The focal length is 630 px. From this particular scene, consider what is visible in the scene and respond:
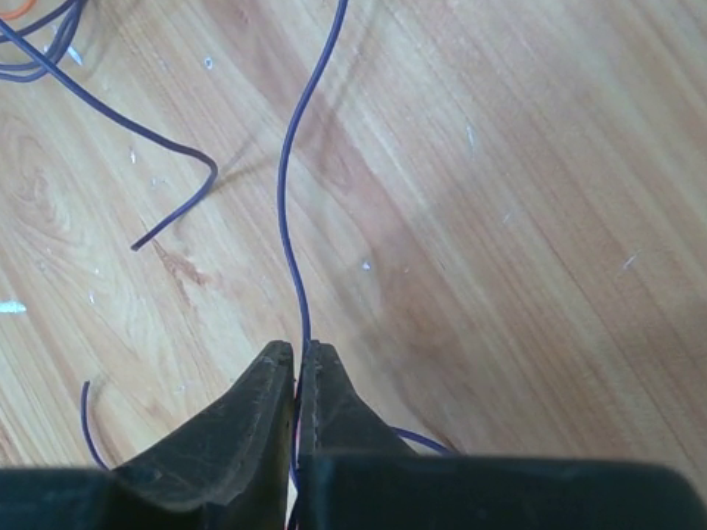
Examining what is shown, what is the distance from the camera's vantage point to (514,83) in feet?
0.437

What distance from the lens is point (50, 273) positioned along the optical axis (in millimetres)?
219

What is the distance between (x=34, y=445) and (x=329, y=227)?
0.562 feet

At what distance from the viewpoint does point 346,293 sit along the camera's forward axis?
0.163m

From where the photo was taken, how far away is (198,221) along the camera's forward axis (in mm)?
181

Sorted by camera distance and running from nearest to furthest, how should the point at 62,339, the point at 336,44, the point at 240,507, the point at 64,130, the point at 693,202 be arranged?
the point at 240,507
the point at 693,202
the point at 336,44
the point at 64,130
the point at 62,339

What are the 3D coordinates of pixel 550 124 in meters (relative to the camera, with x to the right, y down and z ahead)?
(0.040, -0.029, 0.132)

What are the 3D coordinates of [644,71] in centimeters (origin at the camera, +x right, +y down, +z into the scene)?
(5.4, -3.6, 12.2)

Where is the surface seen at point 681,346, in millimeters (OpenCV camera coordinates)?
(65, 16, 128)

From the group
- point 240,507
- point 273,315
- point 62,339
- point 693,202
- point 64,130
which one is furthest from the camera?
point 62,339

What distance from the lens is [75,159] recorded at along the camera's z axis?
20.0cm

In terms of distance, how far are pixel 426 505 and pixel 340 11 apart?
13.4cm

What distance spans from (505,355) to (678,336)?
0.035m

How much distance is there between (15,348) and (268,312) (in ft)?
0.417

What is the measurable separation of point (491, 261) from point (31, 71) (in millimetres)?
161

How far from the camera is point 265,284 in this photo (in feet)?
0.572

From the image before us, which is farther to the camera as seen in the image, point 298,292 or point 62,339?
point 62,339

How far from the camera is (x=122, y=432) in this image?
217mm

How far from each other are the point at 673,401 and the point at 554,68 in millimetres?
72

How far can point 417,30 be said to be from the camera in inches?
5.53

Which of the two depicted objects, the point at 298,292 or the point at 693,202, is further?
the point at 298,292

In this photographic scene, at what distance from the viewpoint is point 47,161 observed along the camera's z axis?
20.8cm

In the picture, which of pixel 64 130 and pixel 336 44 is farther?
pixel 64 130
